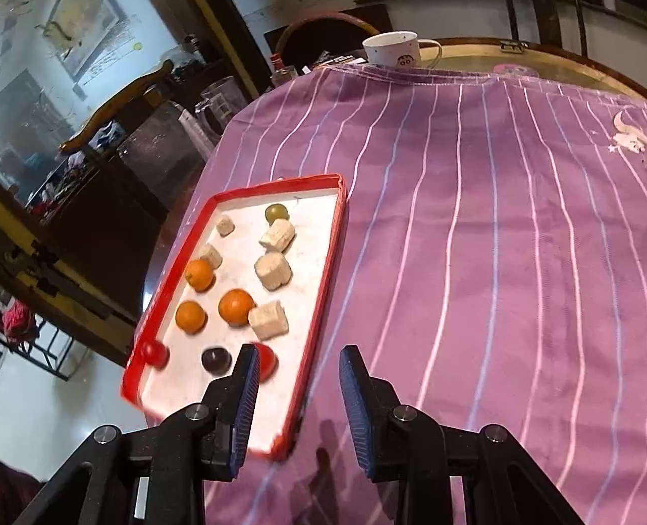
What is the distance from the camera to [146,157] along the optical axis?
67.0 centimetres

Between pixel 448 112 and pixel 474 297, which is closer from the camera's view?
pixel 474 297

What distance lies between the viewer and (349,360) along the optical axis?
0.11m

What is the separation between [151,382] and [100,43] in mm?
1543

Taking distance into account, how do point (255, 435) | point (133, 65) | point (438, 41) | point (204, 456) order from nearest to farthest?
point (204, 456), point (255, 435), point (438, 41), point (133, 65)

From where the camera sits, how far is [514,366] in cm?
19.1

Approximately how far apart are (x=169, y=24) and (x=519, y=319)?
1.90 m

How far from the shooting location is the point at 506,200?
0.917ft

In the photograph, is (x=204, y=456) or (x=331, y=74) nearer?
(x=204, y=456)

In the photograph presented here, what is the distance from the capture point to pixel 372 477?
64mm

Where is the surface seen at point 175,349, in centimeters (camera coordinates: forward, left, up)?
(30.7, 16.3, -9.7)

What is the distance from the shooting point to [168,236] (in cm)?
51.5

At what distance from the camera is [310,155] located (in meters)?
0.42

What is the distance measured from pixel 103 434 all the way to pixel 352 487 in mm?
187

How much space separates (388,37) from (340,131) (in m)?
0.24

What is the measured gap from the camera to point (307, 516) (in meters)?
0.17

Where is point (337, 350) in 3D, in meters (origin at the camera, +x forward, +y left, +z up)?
(0.250, -0.013, -0.073)
